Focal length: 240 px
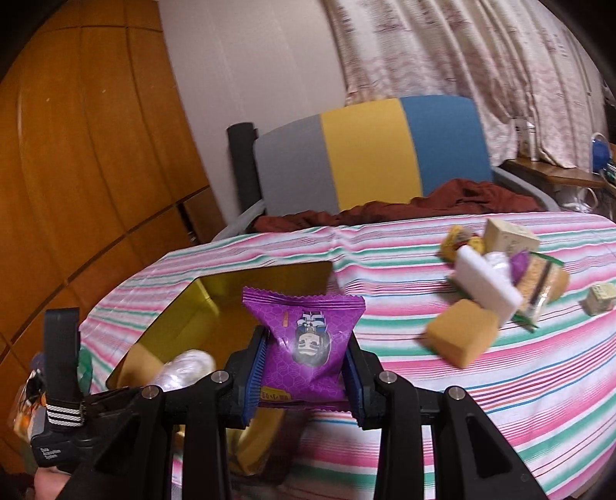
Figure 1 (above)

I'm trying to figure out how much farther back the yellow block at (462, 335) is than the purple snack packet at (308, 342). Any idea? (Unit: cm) around 8.4 cm
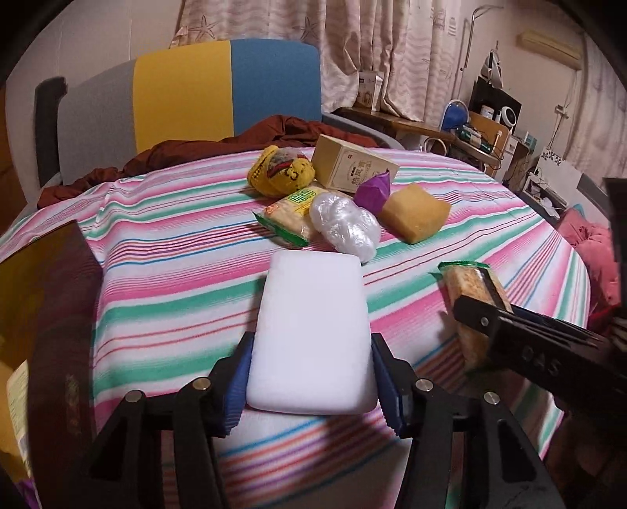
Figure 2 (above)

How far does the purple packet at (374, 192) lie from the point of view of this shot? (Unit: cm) around 20.1 cm
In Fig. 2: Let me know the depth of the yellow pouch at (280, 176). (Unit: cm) around 22.5 cm
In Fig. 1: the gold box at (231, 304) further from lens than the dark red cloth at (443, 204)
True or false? false
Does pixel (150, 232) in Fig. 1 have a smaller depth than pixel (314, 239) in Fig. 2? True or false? false
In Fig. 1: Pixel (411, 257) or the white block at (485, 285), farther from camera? pixel (411, 257)
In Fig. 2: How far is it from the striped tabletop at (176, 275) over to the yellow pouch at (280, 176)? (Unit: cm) around 13.6 cm
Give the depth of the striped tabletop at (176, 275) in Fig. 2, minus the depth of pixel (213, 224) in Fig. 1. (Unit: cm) -132.5 cm
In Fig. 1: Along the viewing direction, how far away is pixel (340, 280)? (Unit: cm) around 36.3 cm
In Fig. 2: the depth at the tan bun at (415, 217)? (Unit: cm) around 22.0 cm
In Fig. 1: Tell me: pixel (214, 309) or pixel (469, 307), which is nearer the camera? pixel (469, 307)
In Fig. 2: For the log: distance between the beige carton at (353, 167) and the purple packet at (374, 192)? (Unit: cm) around 5.9 cm
